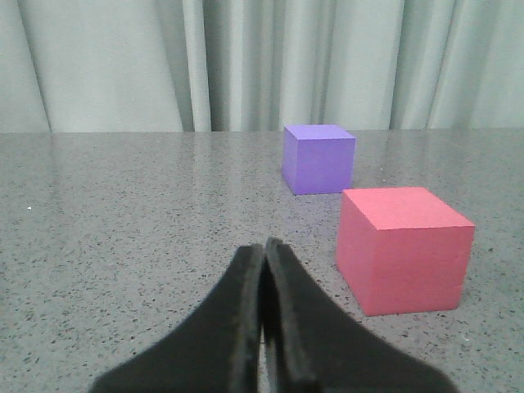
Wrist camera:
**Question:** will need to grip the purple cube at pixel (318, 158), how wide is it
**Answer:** roughly 7.8 centimetres

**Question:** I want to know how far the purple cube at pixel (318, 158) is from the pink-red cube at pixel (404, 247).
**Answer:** roughly 18.4 centimetres

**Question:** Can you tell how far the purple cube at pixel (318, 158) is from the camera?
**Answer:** roughly 40.2 centimetres

